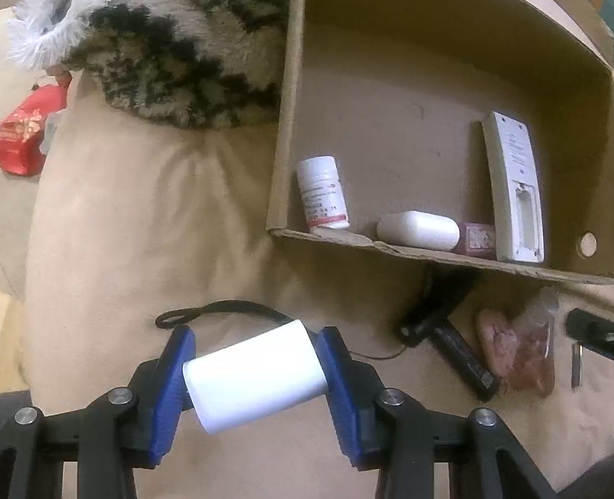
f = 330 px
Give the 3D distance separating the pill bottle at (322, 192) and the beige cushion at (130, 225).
12.8 cm
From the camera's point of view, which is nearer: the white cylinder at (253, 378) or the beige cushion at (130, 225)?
the white cylinder
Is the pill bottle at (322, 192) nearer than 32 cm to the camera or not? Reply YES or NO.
YES
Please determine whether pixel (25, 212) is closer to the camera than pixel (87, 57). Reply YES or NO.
NO
